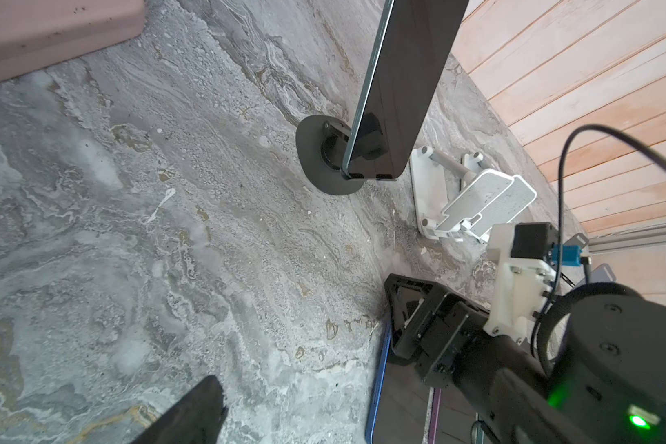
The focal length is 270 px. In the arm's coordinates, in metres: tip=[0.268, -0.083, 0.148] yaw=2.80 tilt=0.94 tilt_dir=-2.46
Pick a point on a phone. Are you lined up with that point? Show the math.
Phone: pixel (426, 5)
Spot straight below the gripper: (242, 355)
Gap right in the image ~ 0.056 m
Gap up in the image ~ 0.210 m
Image right, in the arm's axes = (cos(yaw), sin(yaw)) = (cos(2.80), sin(2.80)) = (-0.942, 0.335)
Image up, in the arm's axes = (-sin(yaw), cos(yaw)) = (-0.335, -0.942)
Move = gap right * image right + gap up * image up = 0.056 * (-0.942, 0.335) + 0.210 * (-0.335, -0.942) = (-0.123, -0.179) m
Goal = tip + move = (0.268, -0.083) + (-0.123, -0.179) = (0.145, -0.262) m
Distance to move = sqrt((-0.123)**2 + (-0.179)**2) = 0.217 m
Lined up (within 0.02 m)? 0.217 >= 0.02, so no
